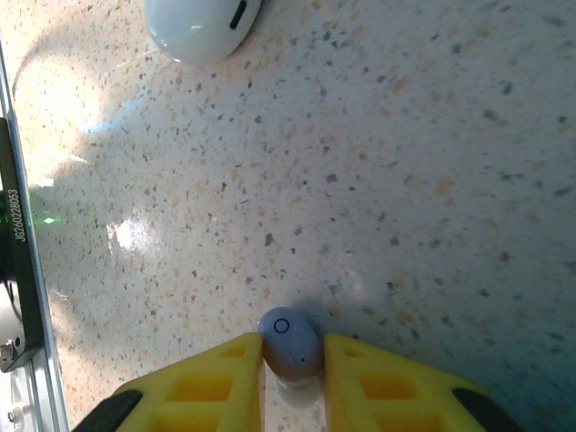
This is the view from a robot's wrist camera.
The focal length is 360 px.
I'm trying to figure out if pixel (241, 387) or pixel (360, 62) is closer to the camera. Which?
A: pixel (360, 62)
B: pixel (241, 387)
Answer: B
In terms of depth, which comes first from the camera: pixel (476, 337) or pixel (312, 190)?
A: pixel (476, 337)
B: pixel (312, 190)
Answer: A
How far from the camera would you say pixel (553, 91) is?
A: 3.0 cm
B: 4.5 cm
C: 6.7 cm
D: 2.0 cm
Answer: C
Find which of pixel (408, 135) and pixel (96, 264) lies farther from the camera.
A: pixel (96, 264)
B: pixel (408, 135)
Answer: A
